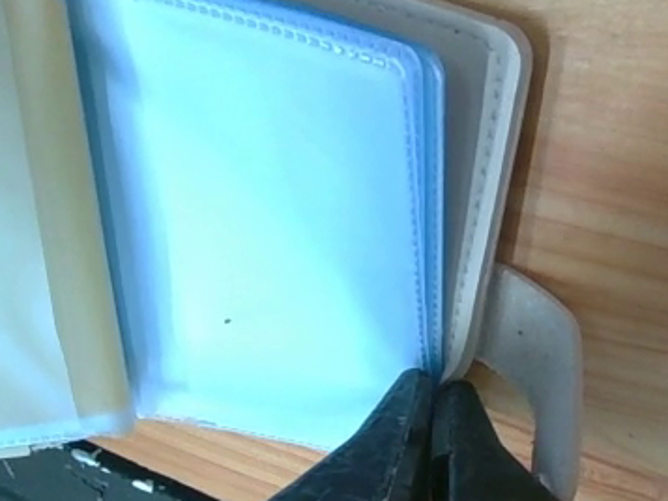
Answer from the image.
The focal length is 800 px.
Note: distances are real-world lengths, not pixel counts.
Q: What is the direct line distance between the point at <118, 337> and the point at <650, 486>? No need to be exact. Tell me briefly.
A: Somewhere around 0.11 metres.
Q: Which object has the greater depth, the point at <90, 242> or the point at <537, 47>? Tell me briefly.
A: That would be the point at <90, 242>.
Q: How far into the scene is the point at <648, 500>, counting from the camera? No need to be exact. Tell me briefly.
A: The depth is 0.14 metres.
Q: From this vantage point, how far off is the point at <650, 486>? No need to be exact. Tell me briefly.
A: Approximately 0.14 metres.
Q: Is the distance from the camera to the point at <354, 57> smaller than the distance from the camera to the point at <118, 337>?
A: Yes
